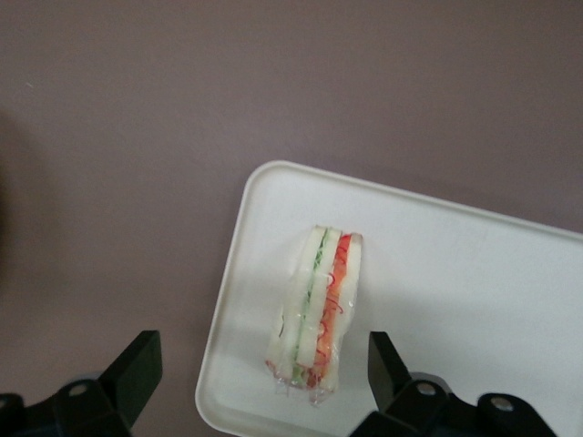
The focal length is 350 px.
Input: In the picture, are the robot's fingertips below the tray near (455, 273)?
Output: yes
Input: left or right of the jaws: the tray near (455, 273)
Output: right
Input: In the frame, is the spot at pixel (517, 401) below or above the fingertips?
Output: below
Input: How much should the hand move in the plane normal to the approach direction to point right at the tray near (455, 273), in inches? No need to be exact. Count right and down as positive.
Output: [7, 1]
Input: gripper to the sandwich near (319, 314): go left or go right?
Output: right
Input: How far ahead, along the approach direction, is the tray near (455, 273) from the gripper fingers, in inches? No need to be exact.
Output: 7
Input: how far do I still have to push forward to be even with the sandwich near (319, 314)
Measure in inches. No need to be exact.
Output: 4
